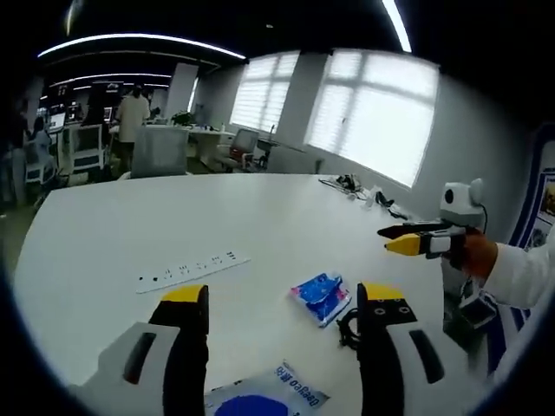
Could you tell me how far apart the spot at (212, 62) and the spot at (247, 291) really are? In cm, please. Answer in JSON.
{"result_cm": 589.5}
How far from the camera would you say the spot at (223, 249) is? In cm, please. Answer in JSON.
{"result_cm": 44.0}
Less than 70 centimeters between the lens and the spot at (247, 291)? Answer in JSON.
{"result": true}
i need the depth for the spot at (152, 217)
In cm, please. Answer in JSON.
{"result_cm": 45.0}
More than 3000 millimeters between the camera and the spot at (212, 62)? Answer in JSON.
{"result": true}
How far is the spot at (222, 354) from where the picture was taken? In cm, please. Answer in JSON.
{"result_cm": 20.3}
